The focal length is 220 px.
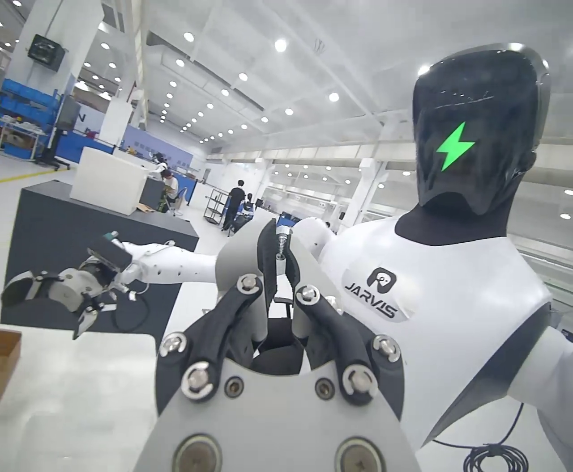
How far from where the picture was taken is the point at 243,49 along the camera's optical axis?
5014mm

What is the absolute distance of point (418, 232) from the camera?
12.13 inches

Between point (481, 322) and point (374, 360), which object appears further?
point (481, 322)

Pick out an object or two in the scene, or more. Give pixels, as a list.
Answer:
- small threaded bolt (281, 245)

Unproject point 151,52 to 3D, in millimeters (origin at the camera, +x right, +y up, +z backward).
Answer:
(-3759, 5494, -5889)

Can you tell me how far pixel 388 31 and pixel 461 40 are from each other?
1.202m

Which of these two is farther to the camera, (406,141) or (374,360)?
(406,141)

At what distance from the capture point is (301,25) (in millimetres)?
3971

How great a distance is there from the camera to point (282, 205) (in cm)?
817.4

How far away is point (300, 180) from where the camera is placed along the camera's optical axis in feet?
26.759

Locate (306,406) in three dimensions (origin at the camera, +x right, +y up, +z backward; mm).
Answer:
(7, -45, -55)

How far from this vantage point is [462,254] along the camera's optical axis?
0.257 m

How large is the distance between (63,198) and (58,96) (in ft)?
20.191

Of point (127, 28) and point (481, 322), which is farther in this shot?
point (127, 28)

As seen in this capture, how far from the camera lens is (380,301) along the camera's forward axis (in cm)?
25.4

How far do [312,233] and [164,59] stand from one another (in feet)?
28.368

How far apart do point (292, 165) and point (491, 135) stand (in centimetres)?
835.7

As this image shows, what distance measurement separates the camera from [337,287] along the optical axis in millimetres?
306
